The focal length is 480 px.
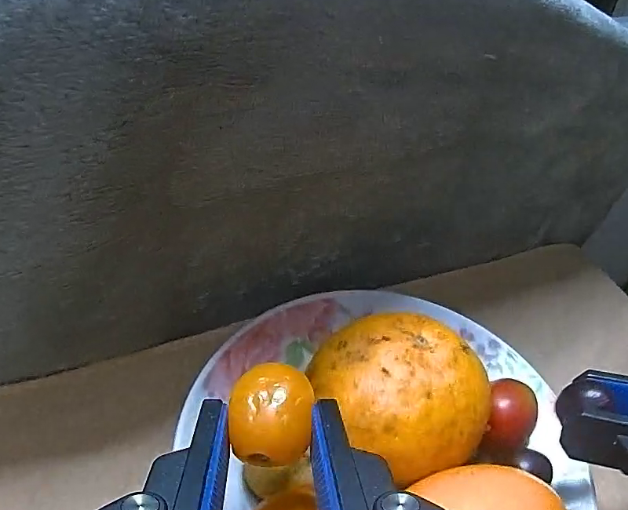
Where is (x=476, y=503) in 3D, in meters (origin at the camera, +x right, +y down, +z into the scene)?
(0.049, 0.072, 0.123)

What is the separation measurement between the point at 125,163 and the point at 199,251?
4.9 centimetres

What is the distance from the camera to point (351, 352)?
0.554 feet

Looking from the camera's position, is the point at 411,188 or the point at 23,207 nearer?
the point at 23,207

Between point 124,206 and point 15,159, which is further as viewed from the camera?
point 124,206

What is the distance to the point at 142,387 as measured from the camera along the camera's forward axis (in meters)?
0.179

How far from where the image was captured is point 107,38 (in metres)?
0.096

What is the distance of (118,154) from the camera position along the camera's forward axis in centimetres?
11.7

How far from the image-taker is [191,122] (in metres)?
0.125

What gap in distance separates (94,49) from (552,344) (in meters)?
0.286

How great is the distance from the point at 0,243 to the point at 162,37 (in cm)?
6.8

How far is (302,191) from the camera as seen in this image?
0.565 ft

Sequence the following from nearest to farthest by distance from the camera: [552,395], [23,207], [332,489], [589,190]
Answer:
[332,489] → [23,207] → [552,395] → [589,190]

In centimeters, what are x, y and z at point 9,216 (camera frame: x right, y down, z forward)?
(-7.8, -1.1, 10.7)

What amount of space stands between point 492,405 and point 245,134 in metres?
0.142

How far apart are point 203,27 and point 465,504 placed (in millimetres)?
149

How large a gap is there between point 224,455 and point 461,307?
0.195 metres

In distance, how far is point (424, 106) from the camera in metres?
0.178

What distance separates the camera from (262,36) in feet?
0.399

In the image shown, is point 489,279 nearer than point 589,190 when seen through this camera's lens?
Yes

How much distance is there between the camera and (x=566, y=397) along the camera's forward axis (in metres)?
0.149

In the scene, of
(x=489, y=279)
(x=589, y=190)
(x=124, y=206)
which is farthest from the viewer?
(x=589, y=190)

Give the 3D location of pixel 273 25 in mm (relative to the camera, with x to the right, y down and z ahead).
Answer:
(-10, -63, 122)
